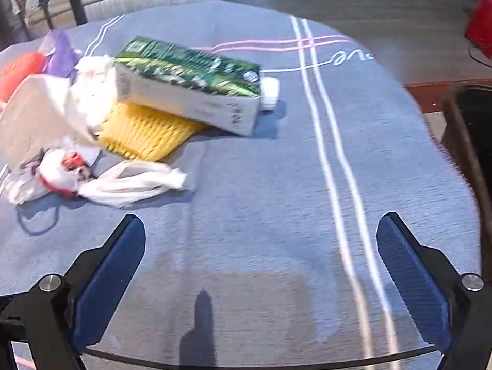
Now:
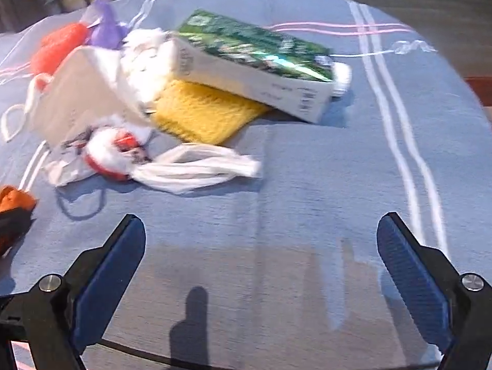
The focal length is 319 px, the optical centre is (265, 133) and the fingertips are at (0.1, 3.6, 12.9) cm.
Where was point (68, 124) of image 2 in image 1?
[25, 148]
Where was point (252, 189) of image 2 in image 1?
[184, 200]
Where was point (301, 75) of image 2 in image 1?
[228, 92]
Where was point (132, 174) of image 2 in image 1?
[79, 191]
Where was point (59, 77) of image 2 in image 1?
[13, 105]
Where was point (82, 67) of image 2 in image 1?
[32, 94]
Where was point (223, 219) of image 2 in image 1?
[158, 229]
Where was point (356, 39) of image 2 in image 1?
[296, 53]
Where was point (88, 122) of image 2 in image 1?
[42, 145]
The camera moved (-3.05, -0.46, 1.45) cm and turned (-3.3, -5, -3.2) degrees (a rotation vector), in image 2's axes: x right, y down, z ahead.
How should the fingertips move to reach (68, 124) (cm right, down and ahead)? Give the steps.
Same point in image 1: (25, 148)
Lens distortion: too large to triangulate
Estimated depth ≈ 21.3 cm
Right of the camera ≈ -15.3 cm
Down from the camera ≈ -0.7 cm
Offset = (right, down, depth) − fingertips = (-15.3, -0.7, 21.3) − (0.1, 3.6, 12.9) = (-15.4, -4.3, 8.4) cm
Would closing now pinch that exact spot? no
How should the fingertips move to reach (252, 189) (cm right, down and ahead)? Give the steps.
Same point in image 1: (184, 200)
Lens distortion: too large to triangulate
Estimated depth ≈ 20.0 cm
Right of the camera = (x − centre x) × depth ÷ focal length = (252 − 265) × 20.0 ÷ 319 = -0.8 cm
Down from the camera = (y − centre y) × depth ÷ focal length = (189 − 133) × 20.0 ÷ 319 = 3.5 cm
Offset = (right, down, depth) − fingertips = (-0.8, 3.5, 20.0) − (0.1, 3.6, 12.9) = (-0.9, -0.1, 7.1) cm
Would closing now pinch that exact spot? no
